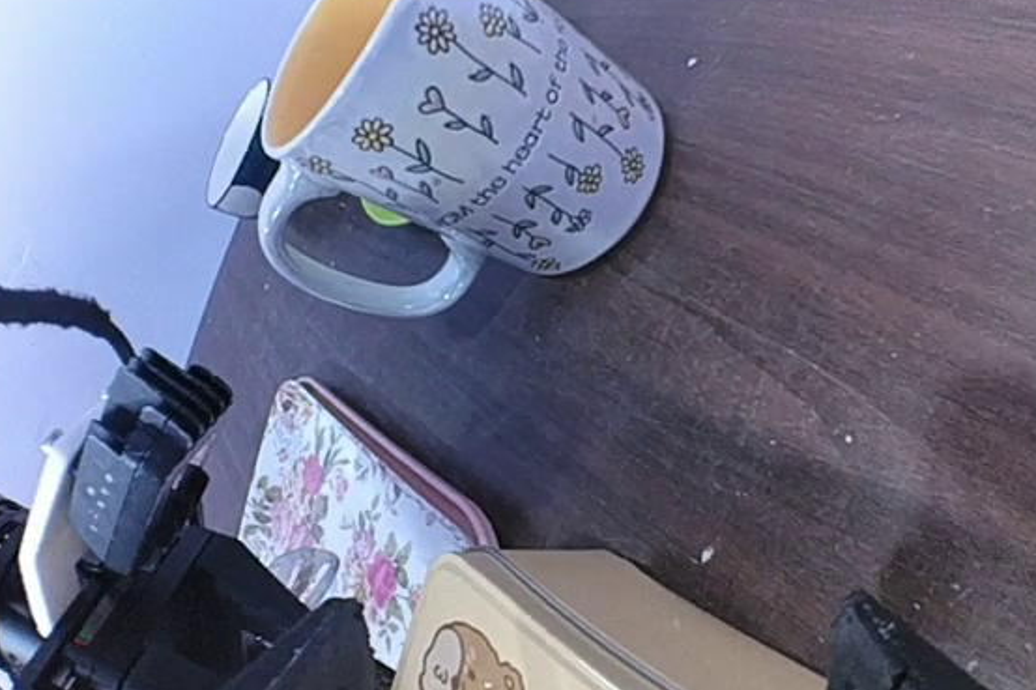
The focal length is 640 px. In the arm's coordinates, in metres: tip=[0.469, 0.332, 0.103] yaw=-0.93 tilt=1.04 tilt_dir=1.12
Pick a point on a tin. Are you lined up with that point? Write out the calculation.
Tin: at (595, 638)
Where the gripper would land, going straight down: (794, 605)
Error right in the picture: about -0.027 m
Error up in the picture: about -0.003 m
Picture right, in the arm's axes = (cos(yaw), sin(yaw)) = (cos(-0.93), sin(-0.93)) = (0.598, -0.802)
Picture up, in the arm's axes = (-sin(yaw), cos(yaw)) = (0.802, 0.598)
Move = error right * picture right + error up * picture up = -0.027 * (0.598, -0.802) + (-0.003) * (0.802, 0.598) = (-0.019, 0.020) m
New position = tip + move = (0.469, 0.332) + (-0.019, 0.020) = (0.450, 0.352) m
Length of the move = sqrt((-0.019)^2 + 0.020^2) = 0.028 m
Lined up (within 0.02 m)? 0.028 >= 0.02, so no
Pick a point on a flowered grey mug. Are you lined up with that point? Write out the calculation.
Flowered grey mug: at (455, 96)
Where the gripper would land, going straight down: (794, 605)
Error right in the picture: about -0.036 m
Error up in the picture: about 0.128 m
Picture right, in the arm's axes = (cos(yaw), sin(yaw)) = (cos(-0.93), sin(-0.93)) = (0.598, -0.802)
Picture up, in the arm's axes = (-sin(yaw), cos(yaw)) = (0.802, 0.598)
Move = error right * picture right + error up * picture up = -0.036 * (0.598, -0.802) + 0.128 * (0.802, 0.598) = (0.081, 0.105) m
New position = tip + move = (0.469, 0.332) + (0.081, 0.105) = (0.550, 0.437) m
Length of the move = sqrt(0.081^2 + 0.105^2) = 0.133 m
Lined up (within 0.02 m)? 0.133 >= 0.02, so no
